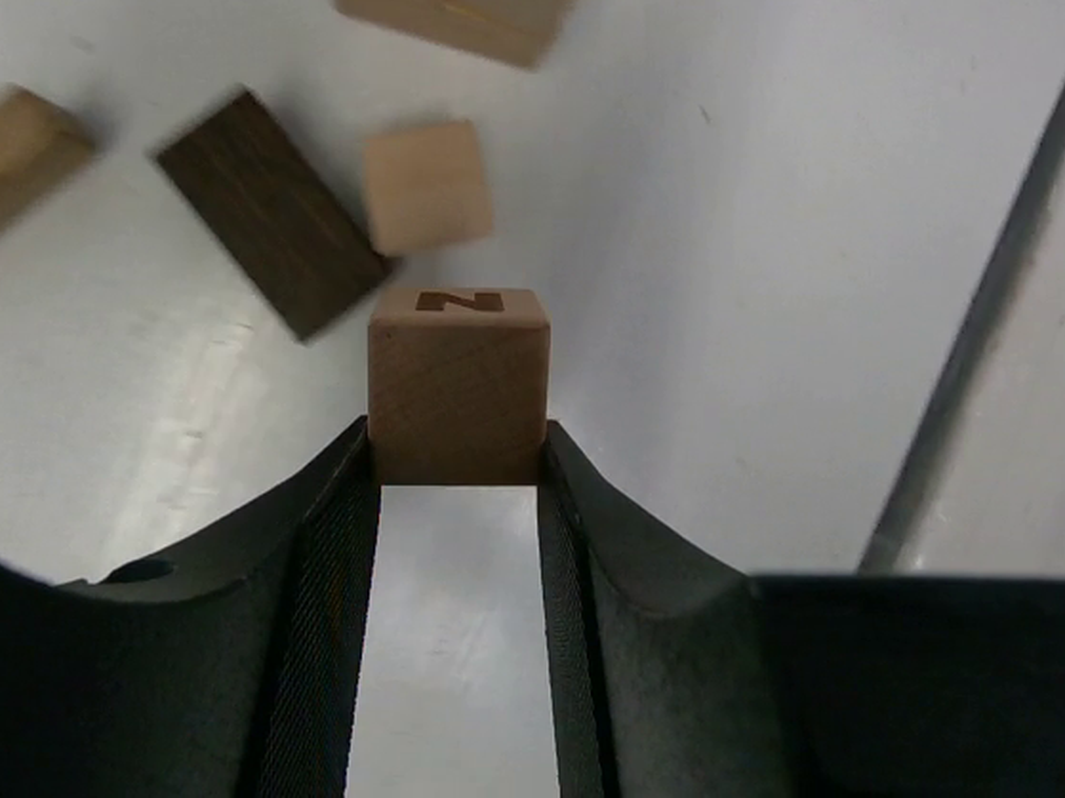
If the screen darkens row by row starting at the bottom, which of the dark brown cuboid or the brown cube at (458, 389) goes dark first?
the brown cube

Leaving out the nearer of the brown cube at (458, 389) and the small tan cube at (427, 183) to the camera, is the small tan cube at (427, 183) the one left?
yes

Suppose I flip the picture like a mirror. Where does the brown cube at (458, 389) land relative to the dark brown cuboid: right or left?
left

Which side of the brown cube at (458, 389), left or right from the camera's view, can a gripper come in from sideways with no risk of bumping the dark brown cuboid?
right

